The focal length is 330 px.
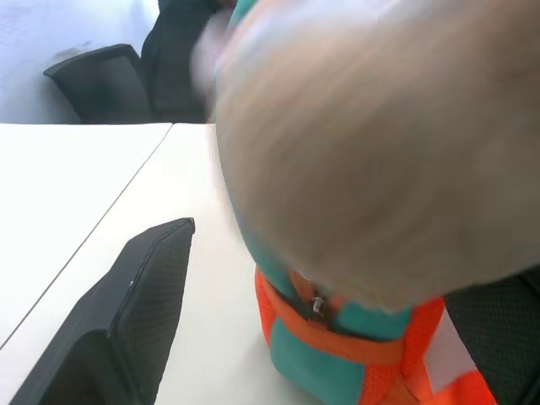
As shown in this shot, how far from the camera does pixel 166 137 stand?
54.7 centimetres

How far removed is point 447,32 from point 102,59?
1.022 meters

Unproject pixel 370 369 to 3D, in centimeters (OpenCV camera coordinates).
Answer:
(3.9, 6.4, 12.8)

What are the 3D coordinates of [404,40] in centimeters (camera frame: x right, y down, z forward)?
(2.6, -3.1, 6.3)

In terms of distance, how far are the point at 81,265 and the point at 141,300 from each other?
1.053 feet

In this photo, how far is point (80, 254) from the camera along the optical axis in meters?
0.347

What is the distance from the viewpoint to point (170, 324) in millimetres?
77

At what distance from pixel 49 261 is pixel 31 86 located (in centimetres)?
67.7

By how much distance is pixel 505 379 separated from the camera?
6.7cm

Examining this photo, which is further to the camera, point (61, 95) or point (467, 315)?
point (61, 95)

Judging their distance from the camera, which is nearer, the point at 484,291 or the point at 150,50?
the point at 484,291

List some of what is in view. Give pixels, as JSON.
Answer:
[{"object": "toy", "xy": [364, 153]}]

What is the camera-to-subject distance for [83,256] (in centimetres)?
34.5

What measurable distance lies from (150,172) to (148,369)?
0.427m

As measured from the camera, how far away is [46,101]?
82.4 cm

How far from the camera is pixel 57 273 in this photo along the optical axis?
0.328 m

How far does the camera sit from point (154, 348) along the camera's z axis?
0.069 metres

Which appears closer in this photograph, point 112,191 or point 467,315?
point 467,315
